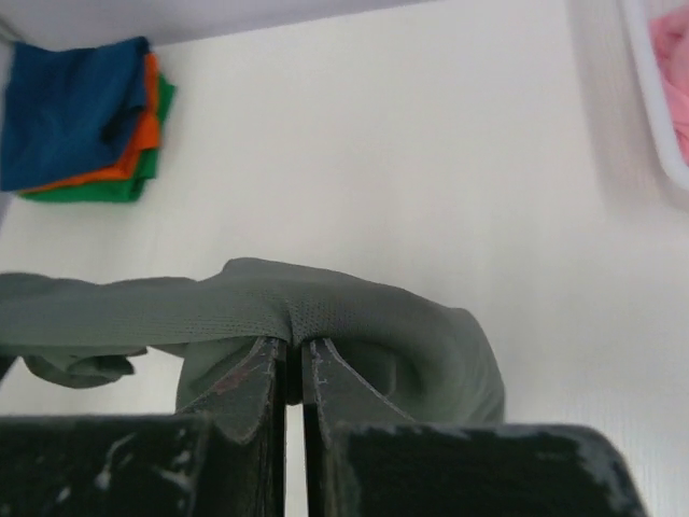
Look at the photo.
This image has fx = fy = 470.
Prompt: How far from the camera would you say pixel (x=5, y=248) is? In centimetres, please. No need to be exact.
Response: 69 centimetres.

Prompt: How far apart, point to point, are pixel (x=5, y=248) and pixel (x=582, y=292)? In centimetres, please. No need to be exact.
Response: 80 centimetres.

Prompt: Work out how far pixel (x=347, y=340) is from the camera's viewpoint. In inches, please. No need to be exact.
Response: 5 inches.

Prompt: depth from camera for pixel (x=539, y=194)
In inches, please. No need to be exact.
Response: 19 inches.

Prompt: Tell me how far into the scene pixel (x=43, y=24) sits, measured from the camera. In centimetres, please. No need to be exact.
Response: 76 centimetres.

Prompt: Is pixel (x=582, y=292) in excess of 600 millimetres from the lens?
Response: No.

